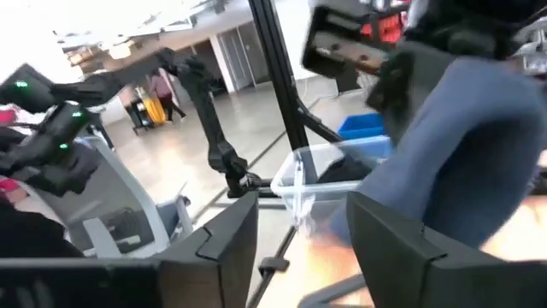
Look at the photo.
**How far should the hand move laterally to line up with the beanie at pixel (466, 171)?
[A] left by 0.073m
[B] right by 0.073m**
B

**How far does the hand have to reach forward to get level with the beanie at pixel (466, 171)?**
0.013m.

